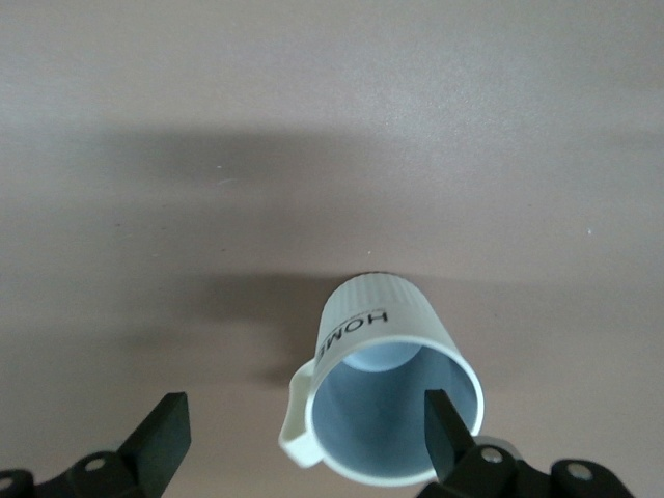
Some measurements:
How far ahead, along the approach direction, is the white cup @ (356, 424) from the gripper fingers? 57mm
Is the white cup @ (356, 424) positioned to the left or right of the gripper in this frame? right
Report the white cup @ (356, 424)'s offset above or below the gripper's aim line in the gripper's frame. 46mm down
